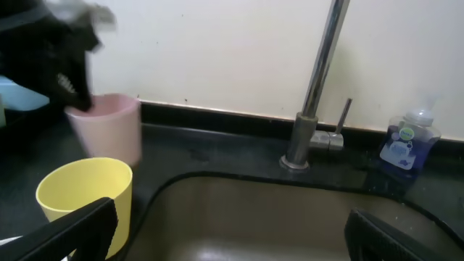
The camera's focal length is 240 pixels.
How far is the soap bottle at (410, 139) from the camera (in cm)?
42.9
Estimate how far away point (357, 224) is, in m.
0.089
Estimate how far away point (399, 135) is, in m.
0.436
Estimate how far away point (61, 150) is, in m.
0.402
